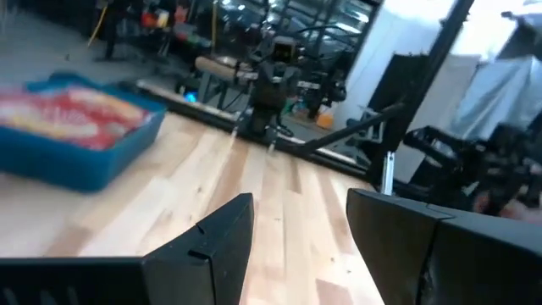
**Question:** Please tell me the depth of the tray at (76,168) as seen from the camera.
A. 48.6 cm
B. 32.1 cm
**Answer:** B

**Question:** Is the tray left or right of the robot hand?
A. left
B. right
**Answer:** A

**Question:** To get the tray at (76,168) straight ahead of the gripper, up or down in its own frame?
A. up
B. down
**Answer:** B

